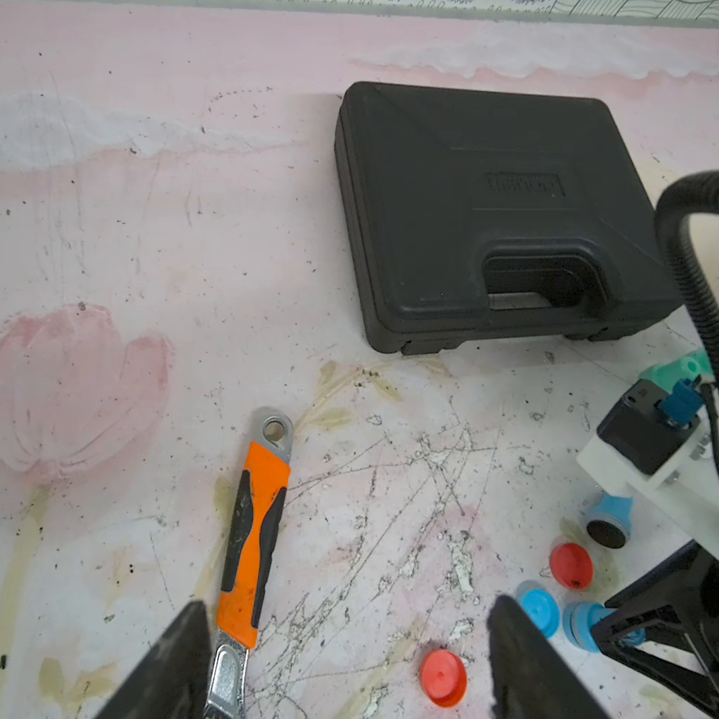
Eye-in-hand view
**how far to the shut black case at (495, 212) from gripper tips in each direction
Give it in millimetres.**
99 millimeters to the right / 27 millimeters up / 268 millimeters forward.

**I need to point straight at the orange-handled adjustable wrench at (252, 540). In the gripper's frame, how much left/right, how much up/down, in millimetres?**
55 millimeters to the left / 117 millimeters down.

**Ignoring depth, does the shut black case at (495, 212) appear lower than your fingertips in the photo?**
No.

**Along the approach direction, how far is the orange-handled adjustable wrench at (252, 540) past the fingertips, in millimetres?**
132 millimeters.

